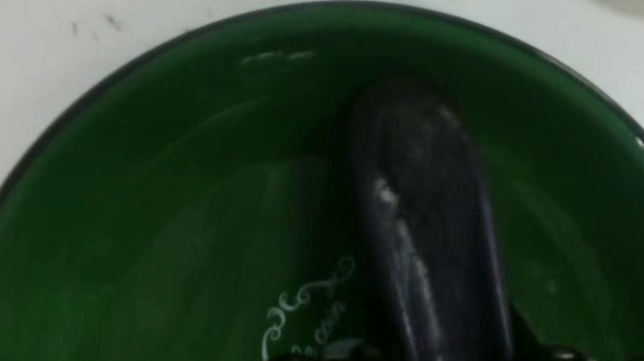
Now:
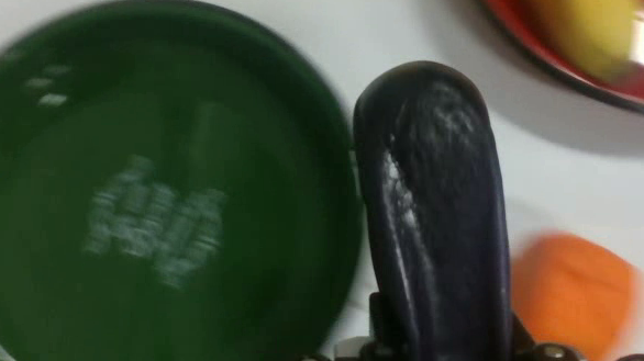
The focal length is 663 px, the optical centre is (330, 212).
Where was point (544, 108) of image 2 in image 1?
out of view
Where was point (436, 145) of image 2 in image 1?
moved
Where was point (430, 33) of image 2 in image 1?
out of view
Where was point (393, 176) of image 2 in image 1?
moved
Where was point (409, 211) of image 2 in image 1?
moved
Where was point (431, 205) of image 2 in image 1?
moved
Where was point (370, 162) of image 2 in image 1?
moved
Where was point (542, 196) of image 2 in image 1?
out of view
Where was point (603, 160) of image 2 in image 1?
out of view
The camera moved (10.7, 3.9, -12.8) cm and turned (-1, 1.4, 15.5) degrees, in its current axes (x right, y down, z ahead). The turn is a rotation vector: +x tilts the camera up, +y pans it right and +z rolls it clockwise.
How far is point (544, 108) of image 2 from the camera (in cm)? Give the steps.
Match in image 1: out of view, so can't triangulate
Depth ≈ 35.6 cm
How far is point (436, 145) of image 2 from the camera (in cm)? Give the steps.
Match in image 1: it moved, so can't triangulate
Depth ≈ 14.9 cm
